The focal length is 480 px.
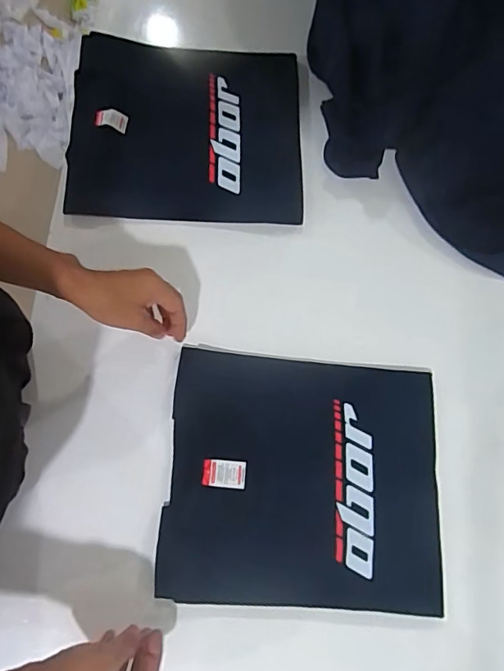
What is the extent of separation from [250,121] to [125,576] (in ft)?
2.077

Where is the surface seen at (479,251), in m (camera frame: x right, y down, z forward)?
(0.325, -0.123, 0.724)

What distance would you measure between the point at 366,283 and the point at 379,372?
128mm

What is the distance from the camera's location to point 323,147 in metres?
0.712

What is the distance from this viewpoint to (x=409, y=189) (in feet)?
2.404

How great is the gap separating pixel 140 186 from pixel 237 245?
16.2 centimetres

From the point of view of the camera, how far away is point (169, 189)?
0.676 metres

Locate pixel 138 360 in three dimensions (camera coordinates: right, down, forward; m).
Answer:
(-0.148, 0.032, 0.620)

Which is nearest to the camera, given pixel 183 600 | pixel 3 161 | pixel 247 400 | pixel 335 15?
pixel 183 600

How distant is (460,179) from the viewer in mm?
712

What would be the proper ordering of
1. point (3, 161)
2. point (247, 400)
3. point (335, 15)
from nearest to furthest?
point (247, 400) → point (335, 15) → point (3, 161)

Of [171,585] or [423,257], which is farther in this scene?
[423,257]

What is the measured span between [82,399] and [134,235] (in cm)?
23.4

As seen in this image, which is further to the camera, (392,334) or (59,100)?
(59,100)

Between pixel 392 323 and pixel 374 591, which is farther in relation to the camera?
pixel 392 323

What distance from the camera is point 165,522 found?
0.578 m

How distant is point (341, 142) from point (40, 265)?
1.552 feet

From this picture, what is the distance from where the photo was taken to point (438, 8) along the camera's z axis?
0.669m

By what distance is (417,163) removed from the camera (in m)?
0.720

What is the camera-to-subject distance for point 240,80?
28.71 inches

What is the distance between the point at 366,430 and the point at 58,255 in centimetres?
42.4

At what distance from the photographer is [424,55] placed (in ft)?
2.228

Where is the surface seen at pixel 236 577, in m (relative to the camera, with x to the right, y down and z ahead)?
(-0.019, 0.278, 0.573)
